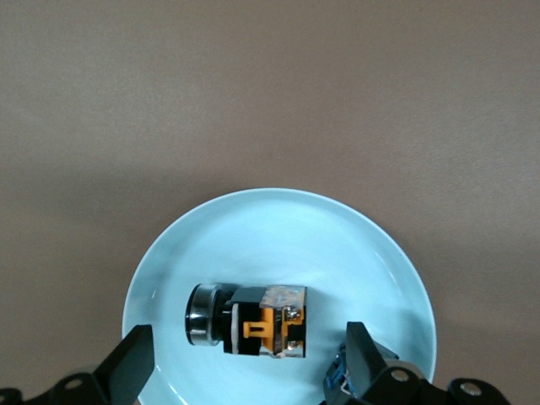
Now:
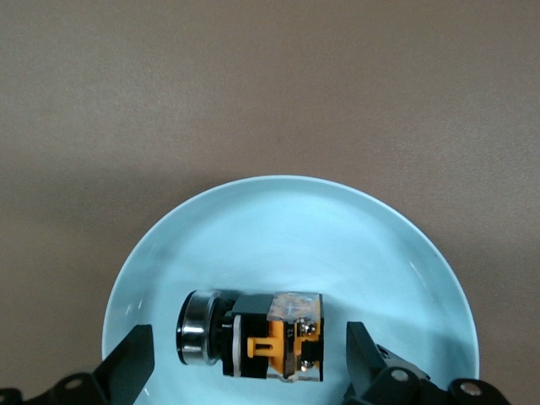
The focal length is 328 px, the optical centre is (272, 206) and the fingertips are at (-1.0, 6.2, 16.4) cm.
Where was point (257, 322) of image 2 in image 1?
[251, 309]
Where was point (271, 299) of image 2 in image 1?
[264, 291]
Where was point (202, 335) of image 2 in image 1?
[207, 320]
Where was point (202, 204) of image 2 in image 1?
[205, 212]
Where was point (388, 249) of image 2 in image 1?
[364, 250]
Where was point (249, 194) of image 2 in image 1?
[246, 203]
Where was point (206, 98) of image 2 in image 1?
[207, 120]
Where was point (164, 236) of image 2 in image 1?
[174, 239]
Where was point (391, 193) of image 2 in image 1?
[366, 201]
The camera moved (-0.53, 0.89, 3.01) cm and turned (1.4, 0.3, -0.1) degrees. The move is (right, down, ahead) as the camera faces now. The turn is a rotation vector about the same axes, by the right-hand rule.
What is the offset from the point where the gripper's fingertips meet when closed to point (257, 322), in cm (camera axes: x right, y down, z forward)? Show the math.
In image 1: (251, 309)
Lens distortion: small
Without the rotation = (251, 309) rotated by (-1.4, -0.3, 0.1) degrees = (249, 318)
Disparity in x = 249 - 257 = -8 px, too small to triangulate
Estimated depth ≈ 14.3 cm
Right of the camera = (x - centre x) · depth / focal length = (257 - 272) · 14.3 / 328 = -0.7 cm
Down from the camera = (y - centre y) · depth / focal length = (322 - 206) · 14.3 / 328 = 5.1 cm
Offset = (right, down, depth) - fingertips = (-0.7, 5.1, 14.3) - (-1.0, 6.2, 16.4) = (0.3, -1.1, -2.1) cm
Between the fingers? maybe
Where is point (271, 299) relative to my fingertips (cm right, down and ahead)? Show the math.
In image 1: (264, 291)
Lens distortion: small
Without the rotation = (264, 291) rotated by (-1.4, -0.3, 0.1) degrees = (262, 300)
Disparity in x = 262 - 271 = -9 px, too small to triangulate
Estimated depth ≈ 16.3 cm
Right of the camera = (x - centre x) · depth / focal length = (271 - 272) · 16.3 / 328 = 0.0 cm
Down from the camera = (y - centre y) · depth / focal length = (299 - 206) · 16.3 / 328 = 4.6 cm
Offset = (right, down, depth) - fingertips = (0.0, 4.6, 16.3) - (-1.0, 6.2, 16.4) = (1.0, -1.6, -0.1) cm
Between the fingers? maybe
